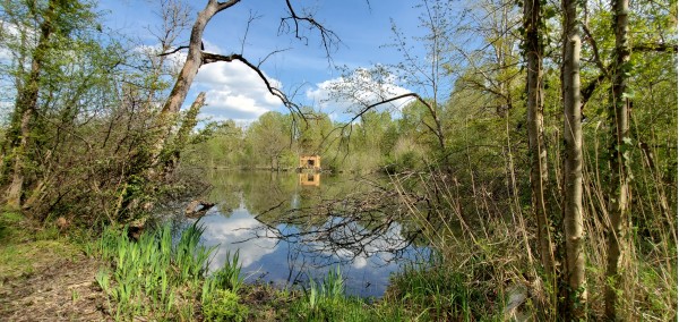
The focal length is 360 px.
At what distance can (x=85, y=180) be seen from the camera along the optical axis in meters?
5.43

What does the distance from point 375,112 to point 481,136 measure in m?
2.82

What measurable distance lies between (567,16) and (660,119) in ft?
7.56

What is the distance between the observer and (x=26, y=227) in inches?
204

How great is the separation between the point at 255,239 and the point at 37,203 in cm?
386

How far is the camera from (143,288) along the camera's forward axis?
3.69 m

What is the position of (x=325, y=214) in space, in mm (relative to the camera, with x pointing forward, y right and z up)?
(5785, -229, -870)

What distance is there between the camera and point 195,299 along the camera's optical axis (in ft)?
11.9

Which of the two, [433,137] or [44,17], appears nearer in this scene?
[44,17]

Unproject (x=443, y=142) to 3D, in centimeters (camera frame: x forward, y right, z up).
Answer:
(730, 211, 38)

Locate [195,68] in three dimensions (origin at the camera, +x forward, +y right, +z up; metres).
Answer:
(6.47, -2.61, 1.67)

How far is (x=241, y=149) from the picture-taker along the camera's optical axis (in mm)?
47750

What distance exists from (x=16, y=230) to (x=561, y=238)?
6.55 meters

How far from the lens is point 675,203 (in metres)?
2.30

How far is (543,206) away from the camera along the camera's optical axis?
2139 mm

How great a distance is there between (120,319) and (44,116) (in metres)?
4.51

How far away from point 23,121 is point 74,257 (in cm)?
280

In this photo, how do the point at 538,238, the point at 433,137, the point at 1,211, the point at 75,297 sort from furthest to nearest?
the point at 433,137 → the point at 1,211 → the point at 75,297 → the point at 538,238

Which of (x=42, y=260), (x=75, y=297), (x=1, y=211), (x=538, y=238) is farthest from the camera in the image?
(x=1, y=211)

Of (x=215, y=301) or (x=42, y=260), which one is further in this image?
(x=42, y=260)

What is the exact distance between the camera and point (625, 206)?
1938mm

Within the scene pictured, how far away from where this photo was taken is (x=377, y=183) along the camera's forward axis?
600 centimetres

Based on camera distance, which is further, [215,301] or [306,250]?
[306,250]
